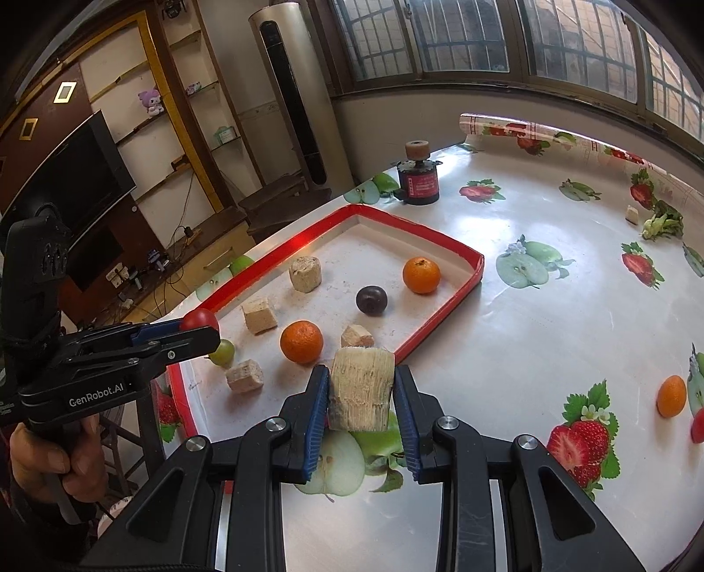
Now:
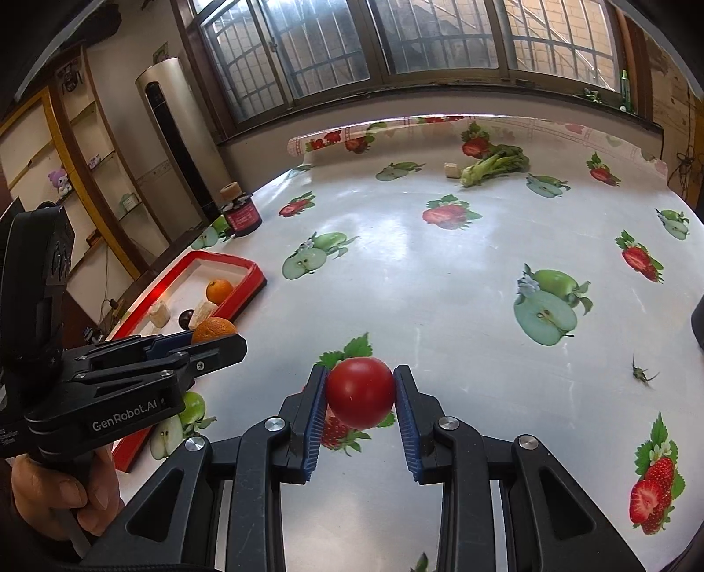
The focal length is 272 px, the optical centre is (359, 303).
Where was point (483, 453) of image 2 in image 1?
on the gripper
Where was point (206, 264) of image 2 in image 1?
[370, 224]
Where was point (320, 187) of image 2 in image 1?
[501, 178]
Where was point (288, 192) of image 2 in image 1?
[460, 171]
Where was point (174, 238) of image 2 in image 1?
[268, 181]
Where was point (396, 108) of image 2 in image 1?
[534, 111]
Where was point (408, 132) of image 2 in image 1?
[584, 152]
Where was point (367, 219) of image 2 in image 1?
[574, 241]
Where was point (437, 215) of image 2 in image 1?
[633, 264]
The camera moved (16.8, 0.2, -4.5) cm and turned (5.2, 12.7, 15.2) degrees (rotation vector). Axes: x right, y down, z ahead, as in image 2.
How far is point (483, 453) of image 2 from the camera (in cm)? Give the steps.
In image 1: it moves with the camera, so can't triangulate
Depth ≈ 6.1 cm
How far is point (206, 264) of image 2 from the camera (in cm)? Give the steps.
In image 1: (370, 224)
Lens distortion: too large to triangulate
Depth ≈ 38.8 cm
